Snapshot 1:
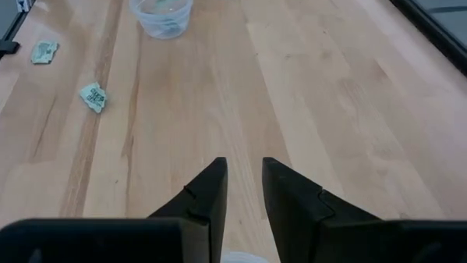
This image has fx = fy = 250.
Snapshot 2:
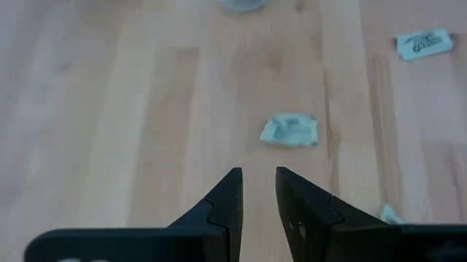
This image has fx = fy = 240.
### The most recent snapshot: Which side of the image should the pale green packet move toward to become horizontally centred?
left

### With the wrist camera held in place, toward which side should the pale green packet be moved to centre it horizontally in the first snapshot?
right

